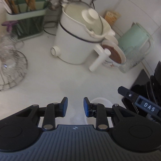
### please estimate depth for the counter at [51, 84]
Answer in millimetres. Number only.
296

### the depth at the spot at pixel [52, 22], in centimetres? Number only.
44.4

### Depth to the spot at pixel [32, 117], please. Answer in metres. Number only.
0.068

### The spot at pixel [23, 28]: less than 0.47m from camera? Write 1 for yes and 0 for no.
1

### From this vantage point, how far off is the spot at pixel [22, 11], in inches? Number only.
8.2

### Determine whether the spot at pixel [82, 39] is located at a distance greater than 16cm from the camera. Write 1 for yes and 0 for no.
1

